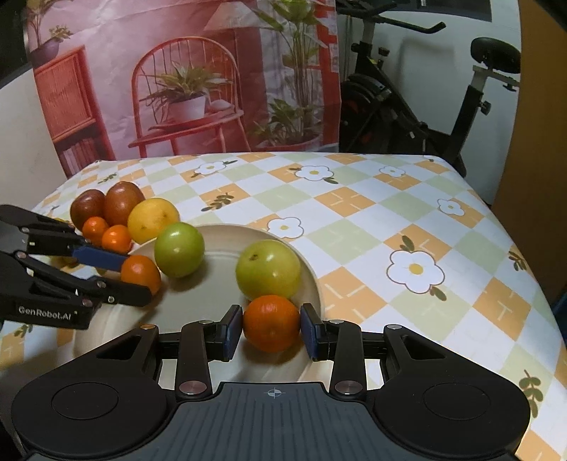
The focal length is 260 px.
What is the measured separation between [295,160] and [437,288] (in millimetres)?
311

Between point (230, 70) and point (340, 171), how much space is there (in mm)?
774

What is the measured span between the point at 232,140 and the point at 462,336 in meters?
1.050

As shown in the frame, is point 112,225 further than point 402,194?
No

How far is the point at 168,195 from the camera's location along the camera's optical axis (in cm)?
37.7

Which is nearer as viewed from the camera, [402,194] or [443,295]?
[443,295]

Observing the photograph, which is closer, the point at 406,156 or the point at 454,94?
the point at 406,156

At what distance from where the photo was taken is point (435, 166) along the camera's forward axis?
38.9cm

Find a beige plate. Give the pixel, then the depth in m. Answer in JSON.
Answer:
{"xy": [220, 245], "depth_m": 0.249}

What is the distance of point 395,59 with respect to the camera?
106.0cm

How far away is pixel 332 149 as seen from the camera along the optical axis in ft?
4.208

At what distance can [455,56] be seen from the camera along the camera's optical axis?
2.445ft

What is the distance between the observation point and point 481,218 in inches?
10.31

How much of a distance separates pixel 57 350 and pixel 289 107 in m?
1.164

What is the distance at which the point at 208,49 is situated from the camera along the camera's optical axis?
749 millimetres

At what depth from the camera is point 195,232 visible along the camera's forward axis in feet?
0.713

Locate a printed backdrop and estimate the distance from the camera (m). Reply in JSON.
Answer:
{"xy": [184, 78], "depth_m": 0.780}

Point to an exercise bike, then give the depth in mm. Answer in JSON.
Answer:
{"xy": [389, 100], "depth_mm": 982}

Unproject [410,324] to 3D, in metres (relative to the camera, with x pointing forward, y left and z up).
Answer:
(0.176, -0.106, -0.058)

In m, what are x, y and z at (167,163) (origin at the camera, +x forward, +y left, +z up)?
(0.495, 0.215, 0.173)
